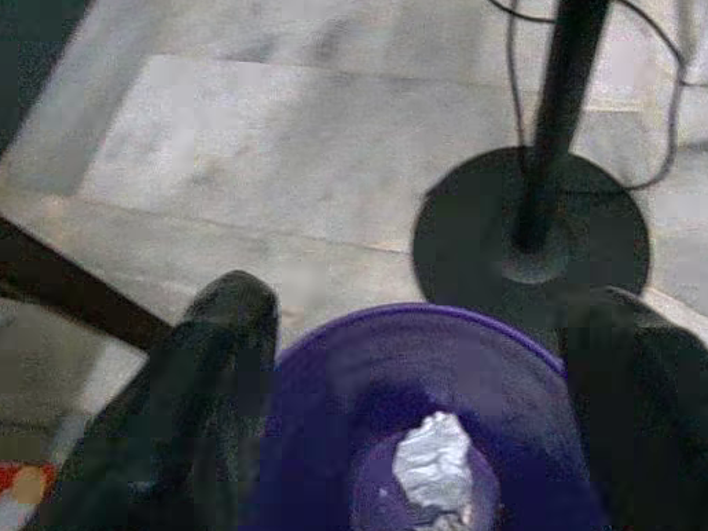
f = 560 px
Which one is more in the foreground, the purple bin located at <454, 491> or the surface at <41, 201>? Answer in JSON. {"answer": "purple bin located at <454, 491>"}
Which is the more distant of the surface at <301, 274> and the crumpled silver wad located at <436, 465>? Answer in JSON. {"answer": "surface at <301, 274>"}
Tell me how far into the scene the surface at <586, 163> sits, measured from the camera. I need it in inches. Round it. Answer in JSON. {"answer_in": 28}
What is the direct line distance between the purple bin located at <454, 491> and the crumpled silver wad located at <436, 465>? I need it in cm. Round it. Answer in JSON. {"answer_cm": 3}
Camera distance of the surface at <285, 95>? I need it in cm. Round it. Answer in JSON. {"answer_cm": 85}
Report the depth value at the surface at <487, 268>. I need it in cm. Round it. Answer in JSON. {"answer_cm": 68}
